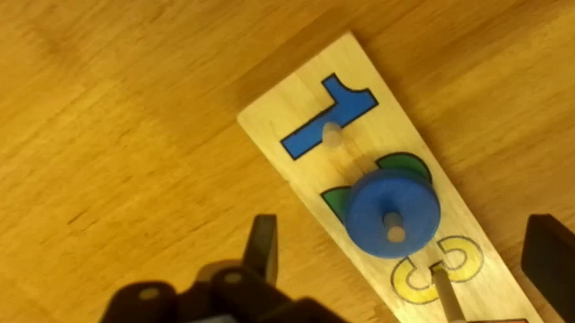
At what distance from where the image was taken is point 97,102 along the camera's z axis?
191 mm

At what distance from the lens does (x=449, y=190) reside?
7.16 inches

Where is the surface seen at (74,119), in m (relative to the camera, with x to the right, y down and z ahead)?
(-0.085, -0.017, 0.194)

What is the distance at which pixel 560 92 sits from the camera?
0.573 ft

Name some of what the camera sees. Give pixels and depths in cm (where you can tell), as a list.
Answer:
- blue ring [392,193]
- wooden platform [382,130]: 17.5 cm

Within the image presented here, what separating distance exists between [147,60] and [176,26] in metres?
0.02

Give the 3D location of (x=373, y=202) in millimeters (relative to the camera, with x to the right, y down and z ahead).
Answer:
(33, 16, 175)

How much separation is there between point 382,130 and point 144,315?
0.11 metres

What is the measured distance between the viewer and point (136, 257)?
0.711ft

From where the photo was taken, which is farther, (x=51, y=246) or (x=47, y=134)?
(x=51, y=246)

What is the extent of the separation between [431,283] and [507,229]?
4.1cm

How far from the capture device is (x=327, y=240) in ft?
0.68

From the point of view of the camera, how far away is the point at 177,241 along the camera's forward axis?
0.21 metres

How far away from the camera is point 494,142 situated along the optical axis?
18.4cm

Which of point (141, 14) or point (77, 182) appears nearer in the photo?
point (141, 14)

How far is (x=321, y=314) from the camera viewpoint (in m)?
0.09

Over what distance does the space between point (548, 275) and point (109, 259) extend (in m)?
0.18
